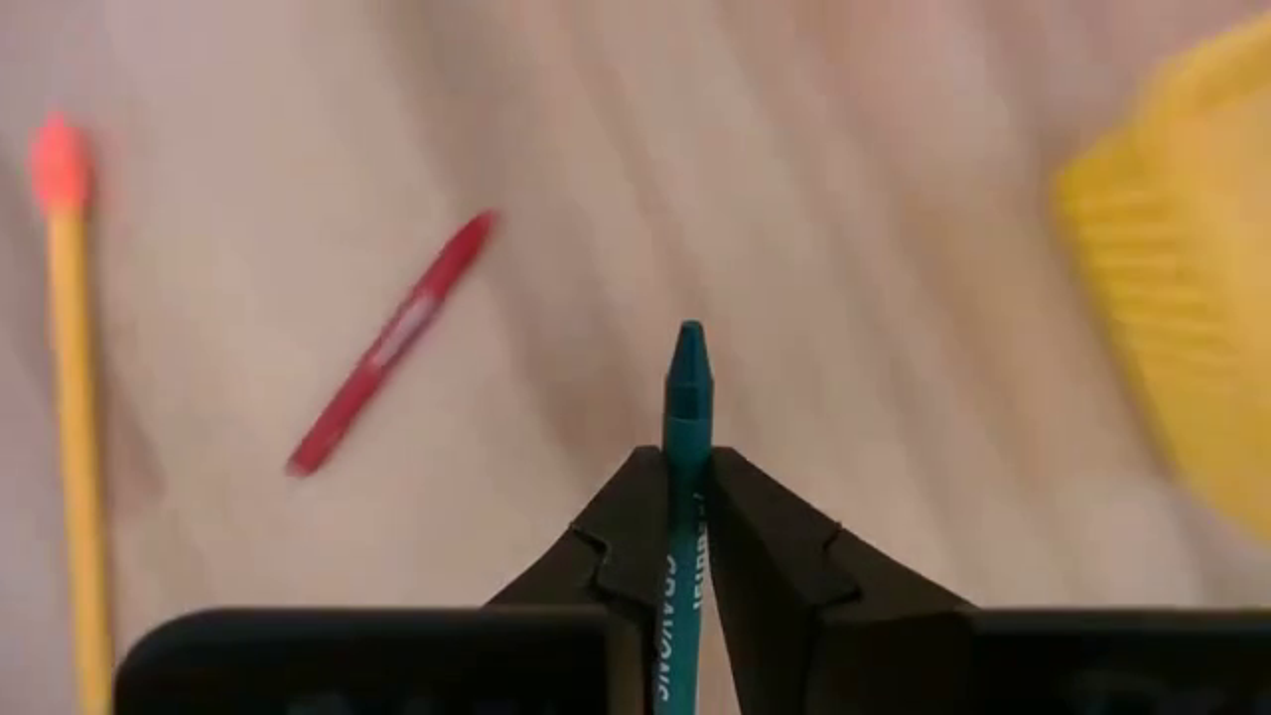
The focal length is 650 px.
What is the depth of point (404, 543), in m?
0.182
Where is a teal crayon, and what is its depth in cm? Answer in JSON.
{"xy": [690, 386], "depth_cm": 9.8}
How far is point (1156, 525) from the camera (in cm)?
16.9
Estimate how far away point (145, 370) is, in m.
0.184
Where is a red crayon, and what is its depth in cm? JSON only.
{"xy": [418, 310], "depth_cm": 17.6}
